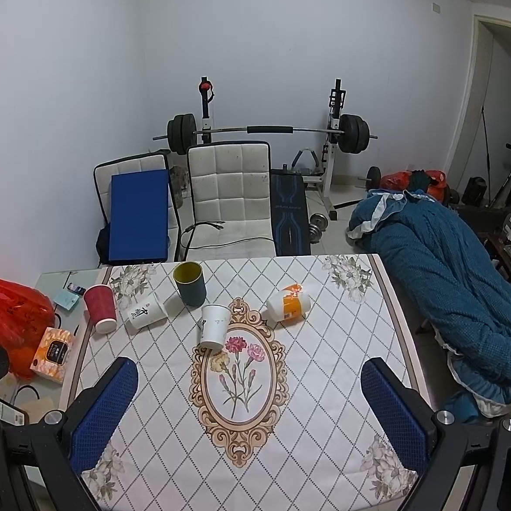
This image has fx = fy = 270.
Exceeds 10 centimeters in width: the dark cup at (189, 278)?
no
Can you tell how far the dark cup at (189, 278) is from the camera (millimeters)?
About 666 millimeters.
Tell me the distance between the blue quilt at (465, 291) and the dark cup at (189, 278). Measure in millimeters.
The distance is about 1367 millimeters.
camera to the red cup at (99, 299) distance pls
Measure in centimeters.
About 63.2 centimeters from the camera.
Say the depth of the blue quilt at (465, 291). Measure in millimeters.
Close to 1088 millimeters.
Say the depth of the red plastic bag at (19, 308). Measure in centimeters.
The red plastic bag at (19, 308) sits about 52.7 centimeters away.
